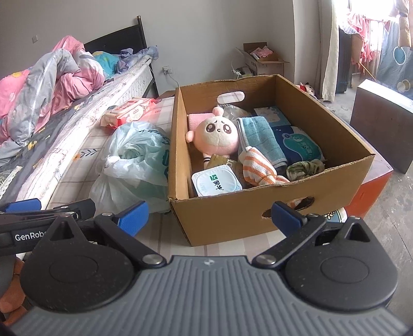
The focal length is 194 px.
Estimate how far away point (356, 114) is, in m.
0.98
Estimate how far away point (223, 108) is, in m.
0.51
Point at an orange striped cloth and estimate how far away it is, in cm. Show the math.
Location: (261, 165)
Endpoints: (248, 183), (269, 162)
Apparent span = sqrt((269 - 248)**2 + (183 - 162)**2) = 30 px
True span ~ 4.9 cm
Depth = focal length * true span / apparent span = 194 * 4.9 / 30 = 31.7 cm
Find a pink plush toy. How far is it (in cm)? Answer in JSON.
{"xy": [217, 136], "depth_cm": 37.9}
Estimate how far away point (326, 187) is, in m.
0.23
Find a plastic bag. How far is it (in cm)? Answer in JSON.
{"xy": [134, 165], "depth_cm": 28.2}
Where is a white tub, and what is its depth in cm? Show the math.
Location: (217, 182)
Endpoints: (194, 187), (236, 176)
Apparent span = sqrt((236 - 194)**2 + (187 - 176)**2) = 43 px
True span ~ 6.5 cm
Depth = focal length * true span / apparent span = 194 * 6.5 / 43 = 29.3 cm
